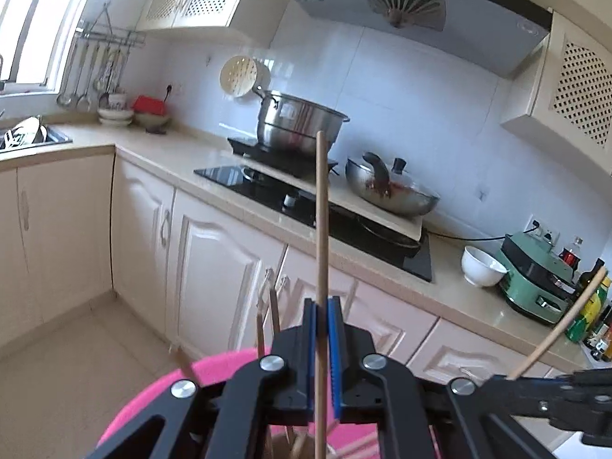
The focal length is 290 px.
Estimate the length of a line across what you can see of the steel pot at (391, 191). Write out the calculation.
Real span ≈ 29.1 cm
Opposite edges: (346, 163), (436, 203)
Span in the image = √((436 − 346)² + (203 − 163)²) = 98 px
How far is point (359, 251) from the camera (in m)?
0.69
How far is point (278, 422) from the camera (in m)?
0.07
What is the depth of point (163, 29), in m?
0.95
